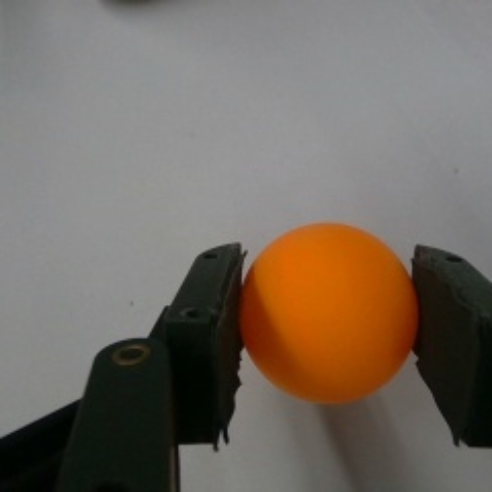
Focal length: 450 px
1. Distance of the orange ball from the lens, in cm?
7.7 centimetres
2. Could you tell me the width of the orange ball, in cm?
3.4 centimetres
